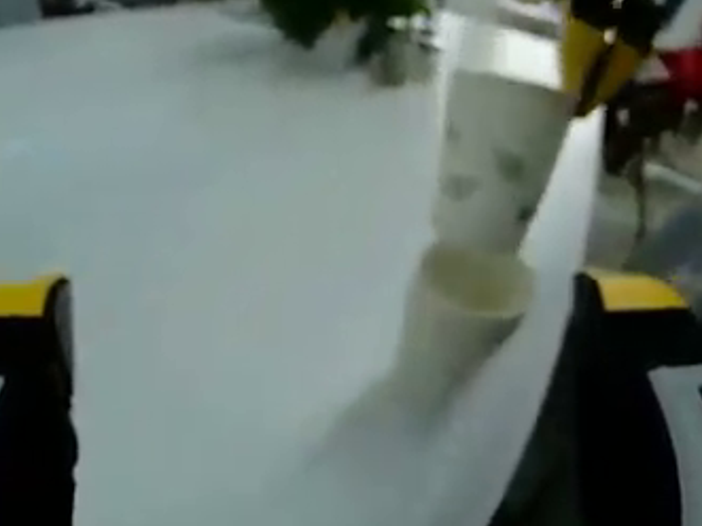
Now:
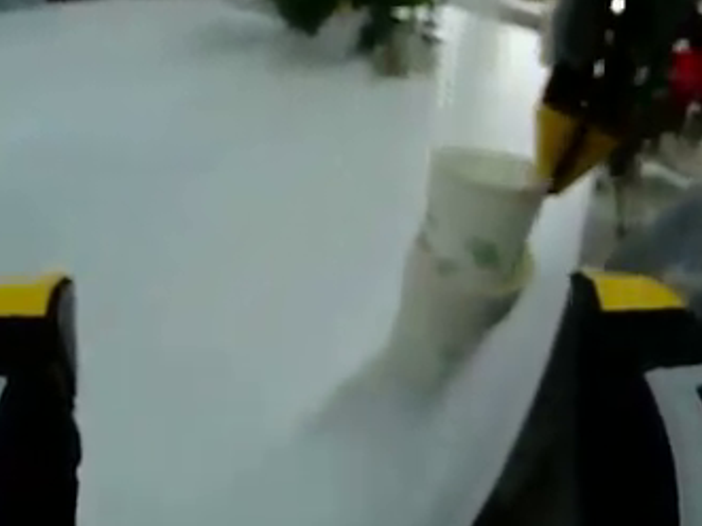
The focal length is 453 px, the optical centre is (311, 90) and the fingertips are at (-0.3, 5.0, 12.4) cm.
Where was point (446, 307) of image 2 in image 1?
[451, 325]
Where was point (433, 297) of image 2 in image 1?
[435, 323]
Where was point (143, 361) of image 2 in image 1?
[142, 374]
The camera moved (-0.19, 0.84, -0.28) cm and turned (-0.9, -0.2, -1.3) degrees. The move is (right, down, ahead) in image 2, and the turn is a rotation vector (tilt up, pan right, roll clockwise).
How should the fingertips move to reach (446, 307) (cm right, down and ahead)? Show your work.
Match in image 1: (451, 325)
Lens distortion: too large to triangulate
Depth ~ 21.5 cm
Right of the camera ~ 7.2 cm
Down from the camera ~ 11.6 cm
Offset = (right, down, depth) - fingertips = (7.2, 11.6, 21.5) - (-0.3, 5.0, 12.4) = (7.5, 6.6, 9.1) cm
Between the fingers? no
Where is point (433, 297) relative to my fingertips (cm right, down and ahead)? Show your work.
Match in image 1: (435, 323)
Lens distortion: too large to triangulate
Depth ~ 21.9 cm
Right of the camera ~ 6.6 cm
Down from the camera ~ 11.2 cm
Offset = (right, down, depth) - fingertips = (6.6, 11.2, 21.9) - (-0.3, 5.0, 12.4) = (6.9, 6.2, 9.5) cm
Between the fingers? no
